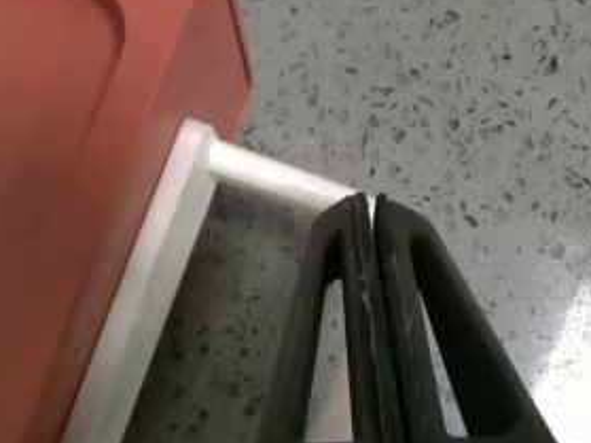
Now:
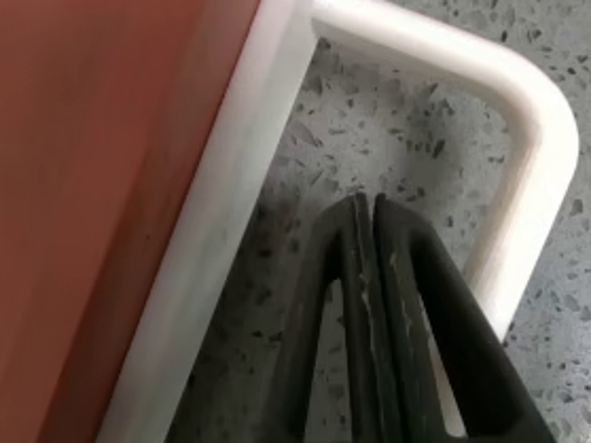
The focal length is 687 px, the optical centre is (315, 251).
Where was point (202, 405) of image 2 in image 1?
out of view
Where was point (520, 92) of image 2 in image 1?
hidden
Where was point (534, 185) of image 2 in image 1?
hidden
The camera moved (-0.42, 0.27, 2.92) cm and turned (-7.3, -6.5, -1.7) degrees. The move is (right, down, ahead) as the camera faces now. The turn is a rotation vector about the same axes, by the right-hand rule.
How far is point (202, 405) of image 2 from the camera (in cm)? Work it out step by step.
Same point in image 1: out of view, so can't triangulate
Depth by eye: about 15.9 cm
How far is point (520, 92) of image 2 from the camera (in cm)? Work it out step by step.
Same point in image 1: hidden, so can't triangulate
Depth by eye: about 10.5 cm
